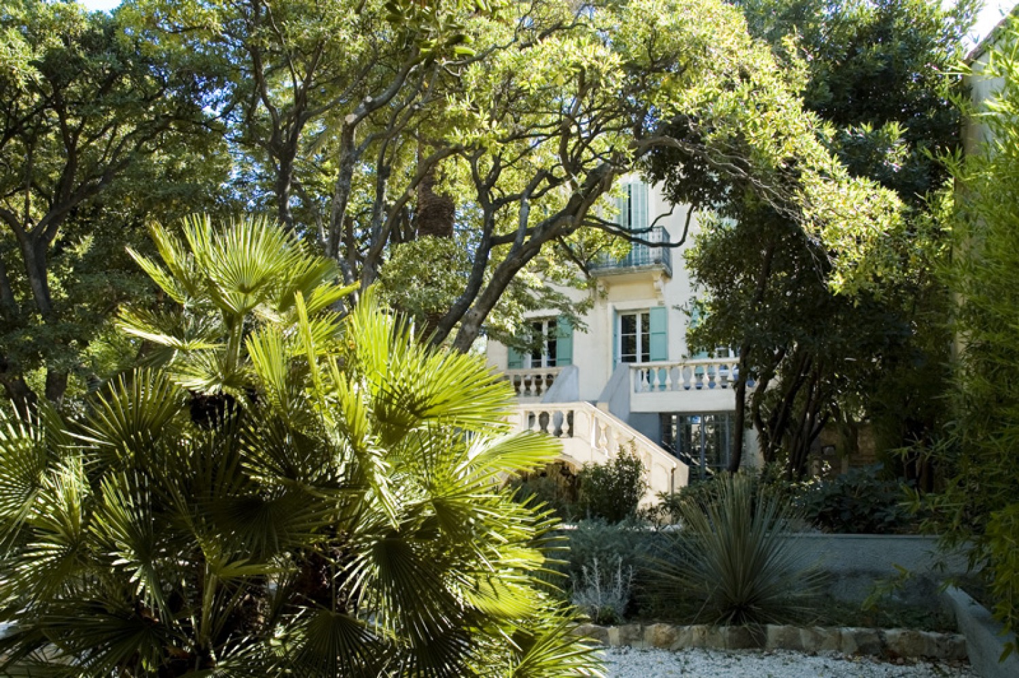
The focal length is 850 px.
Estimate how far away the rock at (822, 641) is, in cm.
634.4
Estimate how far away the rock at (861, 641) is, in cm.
629.3
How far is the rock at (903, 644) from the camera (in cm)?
619.1
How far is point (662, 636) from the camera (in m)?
6.688
